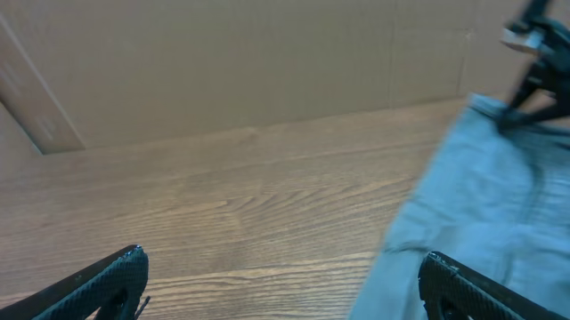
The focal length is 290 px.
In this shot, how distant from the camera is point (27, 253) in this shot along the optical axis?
14.56 inches

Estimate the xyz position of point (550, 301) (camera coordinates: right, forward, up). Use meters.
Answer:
(0.207, 0.225, -0.110)

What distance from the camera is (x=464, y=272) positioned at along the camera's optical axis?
0.076 metres

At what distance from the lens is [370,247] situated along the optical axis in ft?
0.992

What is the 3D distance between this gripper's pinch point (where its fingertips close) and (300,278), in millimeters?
204

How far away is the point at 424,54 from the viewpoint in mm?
553

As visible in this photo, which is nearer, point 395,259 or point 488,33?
point 395,259

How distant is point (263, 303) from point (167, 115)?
1.509 feet

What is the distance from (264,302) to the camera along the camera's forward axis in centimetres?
26.4

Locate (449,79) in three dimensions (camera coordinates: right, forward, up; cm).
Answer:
(33.1, 58.2, 16.6)

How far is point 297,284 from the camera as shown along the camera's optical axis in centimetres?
27.7

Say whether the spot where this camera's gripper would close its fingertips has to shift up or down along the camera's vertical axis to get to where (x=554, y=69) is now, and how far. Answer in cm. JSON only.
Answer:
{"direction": "up", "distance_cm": 13.0}

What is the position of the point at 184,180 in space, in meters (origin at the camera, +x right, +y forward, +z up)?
(-0.166, 0.473, -0.031)

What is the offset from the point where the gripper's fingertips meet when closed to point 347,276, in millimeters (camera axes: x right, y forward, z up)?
(60, 182, -77)

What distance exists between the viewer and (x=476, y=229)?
11.33 inches

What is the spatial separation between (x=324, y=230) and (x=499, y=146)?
0.253 m

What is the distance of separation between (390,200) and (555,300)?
6.66 inches

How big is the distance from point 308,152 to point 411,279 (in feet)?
0.906

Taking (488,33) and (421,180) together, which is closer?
(421,180)

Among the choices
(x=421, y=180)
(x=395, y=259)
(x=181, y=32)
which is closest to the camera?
(x=395, y=259)

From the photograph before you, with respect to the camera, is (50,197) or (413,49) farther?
(413,49)

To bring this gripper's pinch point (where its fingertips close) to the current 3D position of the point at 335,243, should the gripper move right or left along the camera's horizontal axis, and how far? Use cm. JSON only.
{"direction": "right", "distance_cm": 5.4}

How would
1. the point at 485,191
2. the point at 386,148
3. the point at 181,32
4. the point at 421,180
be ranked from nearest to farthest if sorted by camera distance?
the point at 485,191
the point at 421,180
the point at 386,148
the point at 181,32

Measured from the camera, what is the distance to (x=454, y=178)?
35.0 centimetres

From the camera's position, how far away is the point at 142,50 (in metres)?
0.525

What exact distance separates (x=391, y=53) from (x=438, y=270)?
54.4 centimetres

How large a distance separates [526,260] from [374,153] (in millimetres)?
245
